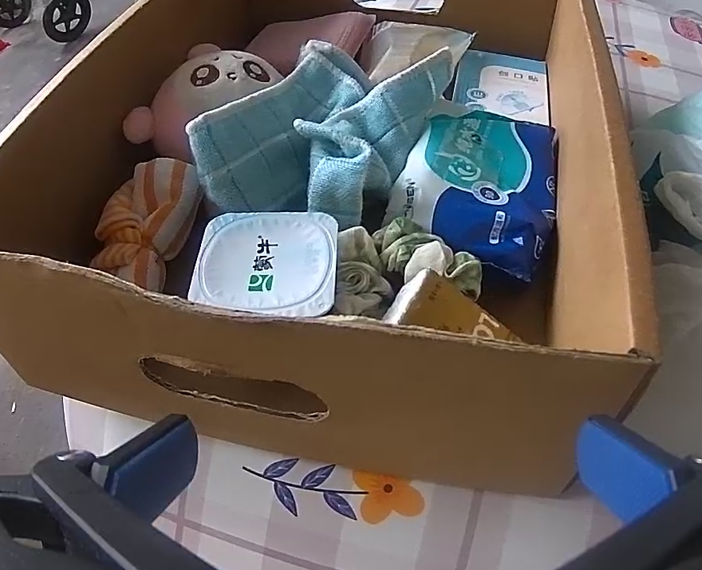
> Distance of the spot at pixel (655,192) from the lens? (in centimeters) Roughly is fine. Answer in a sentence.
The range from the camera to the spot at pixel (655,192) is 27 cm.
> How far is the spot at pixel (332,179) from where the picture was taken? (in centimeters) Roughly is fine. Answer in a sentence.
Looking through the camera, the spot at pixel (332,179) is about 30 cm away.
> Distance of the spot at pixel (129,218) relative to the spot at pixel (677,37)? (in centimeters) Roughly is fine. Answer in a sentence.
The actual distance between the spot at pixel (677,37) and the spot at pixel (129,218) is close to 61 cm.
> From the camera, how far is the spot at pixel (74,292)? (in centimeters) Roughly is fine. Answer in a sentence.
In this image, the depth of the spot at pixel (74,292) is roughly 20 cm.
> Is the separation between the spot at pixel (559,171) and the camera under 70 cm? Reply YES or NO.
YES
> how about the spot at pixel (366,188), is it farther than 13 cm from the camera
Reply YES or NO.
YES
